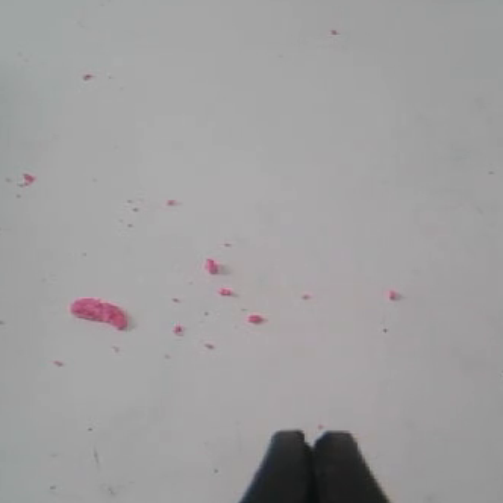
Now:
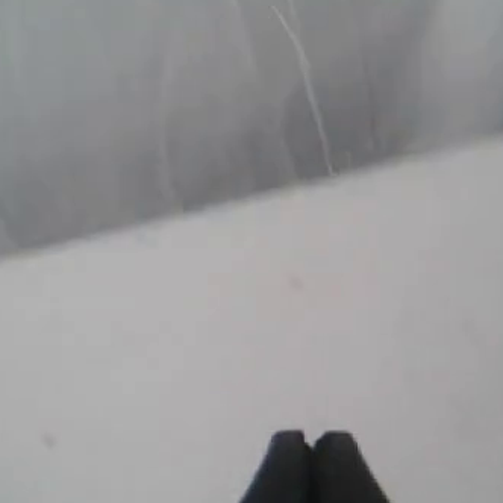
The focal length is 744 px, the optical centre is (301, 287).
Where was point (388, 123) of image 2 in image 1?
out of view
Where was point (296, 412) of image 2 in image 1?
[305, 104]
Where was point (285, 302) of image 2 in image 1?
[315, 38]
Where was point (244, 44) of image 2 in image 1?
out of view
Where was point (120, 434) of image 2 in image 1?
[137, 73]
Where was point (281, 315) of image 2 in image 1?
[308, 45]
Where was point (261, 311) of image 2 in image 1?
[291, 37]
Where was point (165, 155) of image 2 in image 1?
out of view
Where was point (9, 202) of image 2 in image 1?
out of view
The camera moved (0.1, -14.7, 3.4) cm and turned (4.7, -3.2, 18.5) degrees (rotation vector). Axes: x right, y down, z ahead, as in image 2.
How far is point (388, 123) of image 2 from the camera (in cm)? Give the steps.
Same point in image 1: out of view, so can't triangulate
Depth ~ 70.1 cm
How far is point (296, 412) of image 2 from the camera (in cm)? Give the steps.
Same point in image 1: (305, 104)
Lens distortion: small
With the camera's turn undone = (305, 104) rotated by (-4.7, 3.2, -18.5) degrees = (298, 168)
Shift in y = 168 - 412 = -244 px
Pixels from centre = 168 - 287 = -119 px
Depth = (focal length * move down - pixels from centre * move ahead) / shift = (744 * (-14.7) - (-119) * 3.4) / (-244) = (-10936.8 - (-404.6)) / (-244) = -10532.2 / (-244) = 43.2 cm
